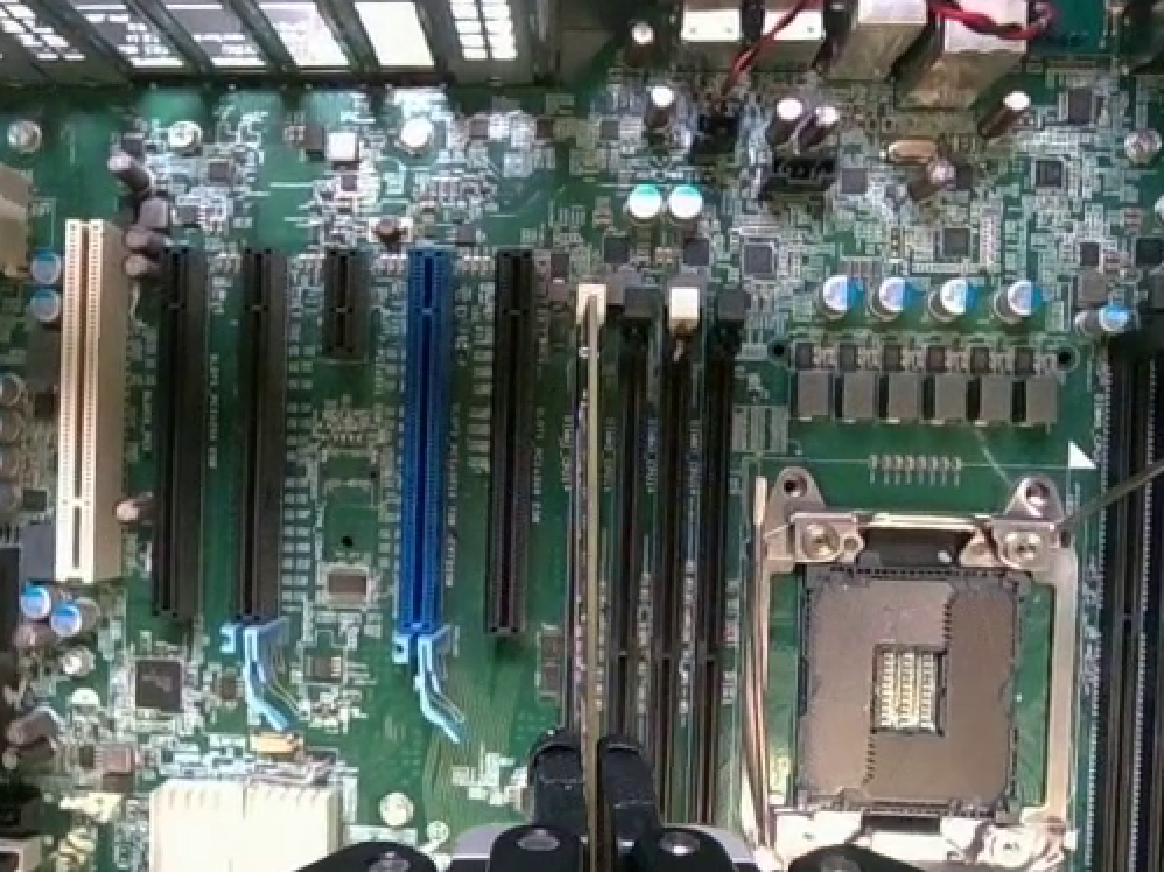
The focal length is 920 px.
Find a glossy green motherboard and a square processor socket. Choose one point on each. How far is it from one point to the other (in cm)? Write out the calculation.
Glossy green motherboard: at (332, 490), depth ~ 22.7 cm
Square processor socket: at (906, 686), depth ~ 21.6 cm
Difference in the image plane ~ 14.5 cm
Depth difference = 22.7 - 21.6 = 1.1 cm
Distance = sqrt(difference in the image plane**2 + depth difference**2) = sqrt(14.5**2 + 1.1**2) = 14.5 cm
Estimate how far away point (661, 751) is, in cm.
21.8
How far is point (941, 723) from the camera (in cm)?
21.5
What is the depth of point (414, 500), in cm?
21.8
